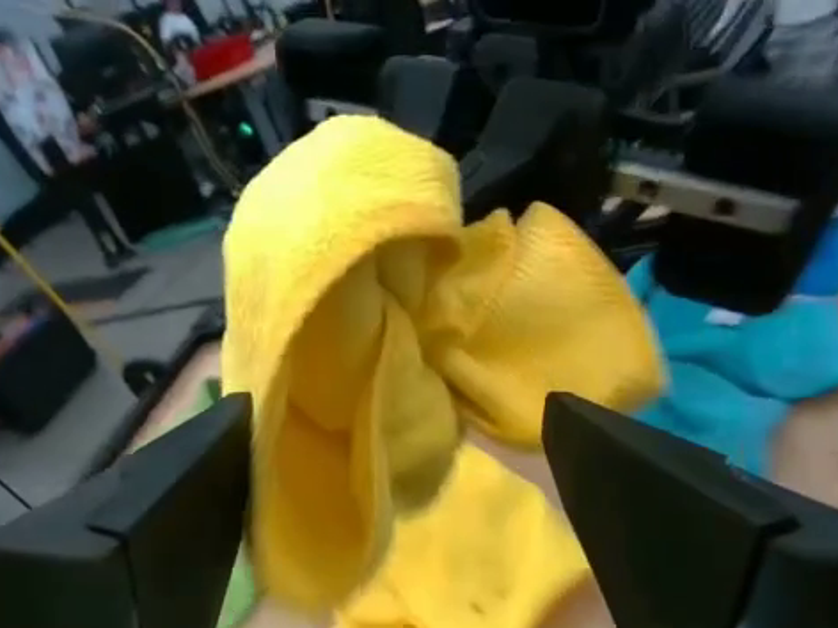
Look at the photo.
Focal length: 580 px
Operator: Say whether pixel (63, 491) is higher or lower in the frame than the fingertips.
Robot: In the frame, pixel (63, 491) appears lower than the fingertips.
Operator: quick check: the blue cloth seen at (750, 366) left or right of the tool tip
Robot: I'm going with right.
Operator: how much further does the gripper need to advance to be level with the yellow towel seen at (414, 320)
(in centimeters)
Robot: 1.8 cm ahead.
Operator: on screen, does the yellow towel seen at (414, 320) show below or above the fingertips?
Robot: The yellow towel seen at (414, 320) appears above the fingertips in the picture.
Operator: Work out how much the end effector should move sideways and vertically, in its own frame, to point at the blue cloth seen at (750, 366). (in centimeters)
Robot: Move 26.9 cm right and 10.8 cm down.
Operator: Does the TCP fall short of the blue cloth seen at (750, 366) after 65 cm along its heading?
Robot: no
